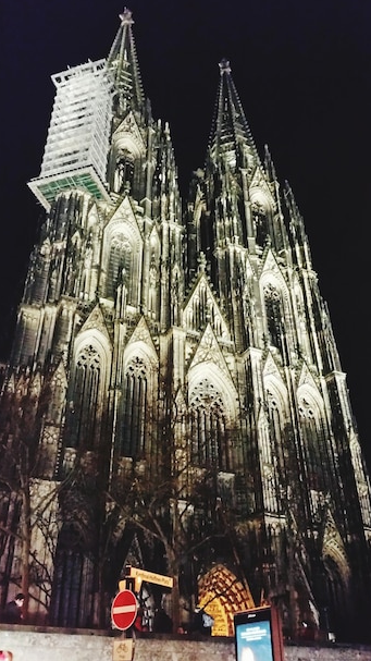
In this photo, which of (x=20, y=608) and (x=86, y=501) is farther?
(x=86, y=501)

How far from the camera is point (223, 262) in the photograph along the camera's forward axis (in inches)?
1311

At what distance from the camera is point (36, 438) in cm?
2000

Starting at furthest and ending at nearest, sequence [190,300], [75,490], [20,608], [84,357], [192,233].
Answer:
[192,233] > [190,300] > [84,357] > [75,490] > [20,608]

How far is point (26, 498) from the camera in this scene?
52.2ft

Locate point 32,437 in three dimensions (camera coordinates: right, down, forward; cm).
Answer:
(-545, 379, 1977)

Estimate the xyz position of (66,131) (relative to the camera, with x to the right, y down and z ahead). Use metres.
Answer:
(-7.57, -12.71, 35.61)

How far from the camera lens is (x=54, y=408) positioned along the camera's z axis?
71.5 ft

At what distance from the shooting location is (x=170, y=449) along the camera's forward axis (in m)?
23.1

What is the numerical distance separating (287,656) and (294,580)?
1163 cm

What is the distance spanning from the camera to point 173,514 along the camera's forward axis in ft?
66.6

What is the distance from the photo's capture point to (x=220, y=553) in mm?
23055

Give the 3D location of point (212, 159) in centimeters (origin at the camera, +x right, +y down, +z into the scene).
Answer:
(200, -1259, 4114)

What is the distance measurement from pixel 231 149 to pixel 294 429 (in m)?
24.0

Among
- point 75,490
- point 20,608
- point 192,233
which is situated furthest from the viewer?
point 192,233

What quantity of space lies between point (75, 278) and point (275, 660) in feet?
69.3

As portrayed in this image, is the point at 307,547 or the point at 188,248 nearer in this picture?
the point at 307,547

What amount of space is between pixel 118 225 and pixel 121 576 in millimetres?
18520

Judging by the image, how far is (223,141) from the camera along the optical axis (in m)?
43.6

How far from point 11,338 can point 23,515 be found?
1590cm

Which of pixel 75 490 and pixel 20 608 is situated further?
pixel 75 490

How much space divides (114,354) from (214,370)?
5488 millimetres

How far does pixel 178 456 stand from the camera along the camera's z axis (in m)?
23.1
